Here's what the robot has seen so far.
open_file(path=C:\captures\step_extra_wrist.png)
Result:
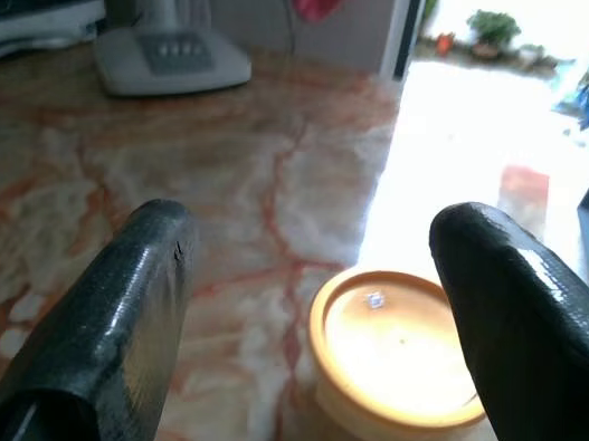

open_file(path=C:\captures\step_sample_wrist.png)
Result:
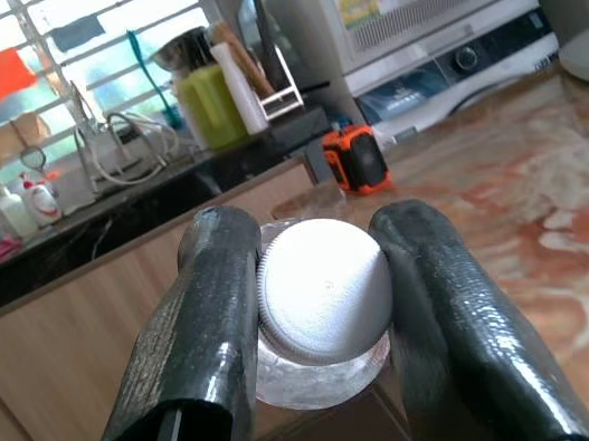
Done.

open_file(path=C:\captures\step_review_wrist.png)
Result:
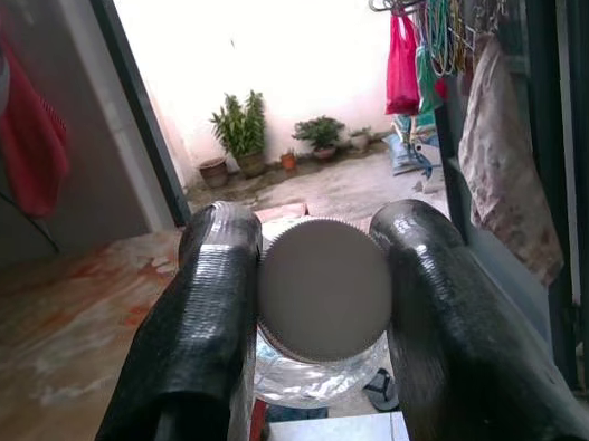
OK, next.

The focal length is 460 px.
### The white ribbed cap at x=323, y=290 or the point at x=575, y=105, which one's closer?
the white ribbed cap at x=323, y=290

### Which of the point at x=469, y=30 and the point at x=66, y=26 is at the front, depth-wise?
the point at x=66, y=26

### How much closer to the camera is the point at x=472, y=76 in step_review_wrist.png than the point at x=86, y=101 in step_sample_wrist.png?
438 millimeters

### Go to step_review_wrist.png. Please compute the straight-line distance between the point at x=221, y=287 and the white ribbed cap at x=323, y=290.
24 millimeters

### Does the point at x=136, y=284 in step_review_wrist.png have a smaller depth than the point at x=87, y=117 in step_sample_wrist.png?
yep

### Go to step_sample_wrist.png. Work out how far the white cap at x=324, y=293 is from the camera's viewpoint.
87 millimeters

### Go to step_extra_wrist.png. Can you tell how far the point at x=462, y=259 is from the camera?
89 millimeters

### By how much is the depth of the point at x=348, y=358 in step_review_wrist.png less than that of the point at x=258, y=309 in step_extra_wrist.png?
292 millimeters

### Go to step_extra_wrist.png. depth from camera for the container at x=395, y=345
299 millimeters

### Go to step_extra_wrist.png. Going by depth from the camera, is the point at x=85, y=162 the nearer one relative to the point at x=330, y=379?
nope

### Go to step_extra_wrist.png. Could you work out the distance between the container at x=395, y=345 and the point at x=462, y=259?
225 millimeters

